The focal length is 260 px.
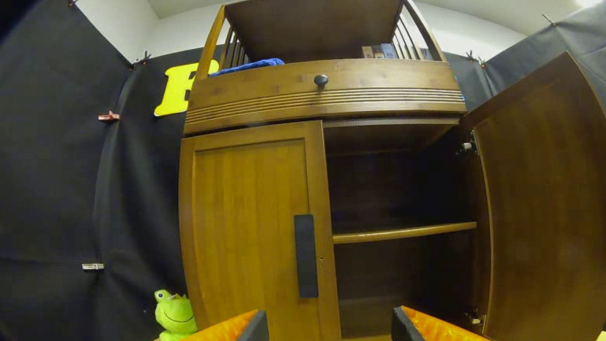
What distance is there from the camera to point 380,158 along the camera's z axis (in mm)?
824

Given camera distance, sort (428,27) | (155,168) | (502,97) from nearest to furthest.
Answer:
(502,97)
(428,27)
(155,168)

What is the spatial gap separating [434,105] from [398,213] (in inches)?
19.00

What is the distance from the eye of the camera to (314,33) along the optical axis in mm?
800

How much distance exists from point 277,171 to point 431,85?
0.356m

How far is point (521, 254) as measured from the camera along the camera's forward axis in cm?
24.0

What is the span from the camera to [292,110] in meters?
0.456

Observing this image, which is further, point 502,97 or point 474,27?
point 474,27

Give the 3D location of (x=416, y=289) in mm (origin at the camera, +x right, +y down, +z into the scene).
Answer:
(369, 439, 678)

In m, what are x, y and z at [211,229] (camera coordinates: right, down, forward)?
(-0.167, 0.117, 0.422)

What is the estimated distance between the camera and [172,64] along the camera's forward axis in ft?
3.488

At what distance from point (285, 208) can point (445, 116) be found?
0.360 meters

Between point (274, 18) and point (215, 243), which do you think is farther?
point (274, 18)

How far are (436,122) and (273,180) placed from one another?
32.9 cm

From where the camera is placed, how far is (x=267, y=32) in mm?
788

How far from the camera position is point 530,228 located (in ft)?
0.754

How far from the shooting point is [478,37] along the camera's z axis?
1171mm

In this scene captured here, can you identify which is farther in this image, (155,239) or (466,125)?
(155,239)

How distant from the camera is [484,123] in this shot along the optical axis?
0.338 metres

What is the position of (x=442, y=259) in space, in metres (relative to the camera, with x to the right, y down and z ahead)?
(0.344, 0.246, 0.518)

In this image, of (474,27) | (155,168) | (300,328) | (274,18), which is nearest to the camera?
(300,328)

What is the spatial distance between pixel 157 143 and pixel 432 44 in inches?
41.27

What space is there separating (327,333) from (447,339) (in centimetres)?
37.6
